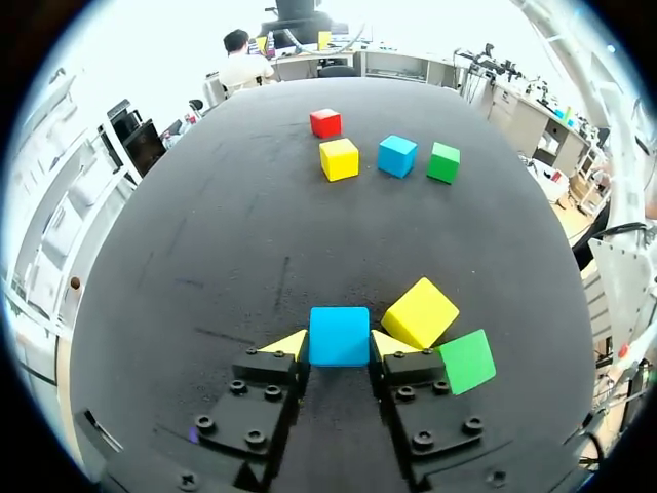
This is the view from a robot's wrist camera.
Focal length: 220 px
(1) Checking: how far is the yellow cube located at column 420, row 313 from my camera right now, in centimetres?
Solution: 10.5 centimetres
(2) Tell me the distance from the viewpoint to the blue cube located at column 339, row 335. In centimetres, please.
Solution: 10.1 centimetres
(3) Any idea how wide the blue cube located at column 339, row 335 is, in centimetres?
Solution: 2.9 centimetres
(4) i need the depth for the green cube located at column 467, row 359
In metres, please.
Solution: 0.088 metres
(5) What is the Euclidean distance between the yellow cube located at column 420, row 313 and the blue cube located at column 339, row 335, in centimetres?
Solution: 4.4 centimetres
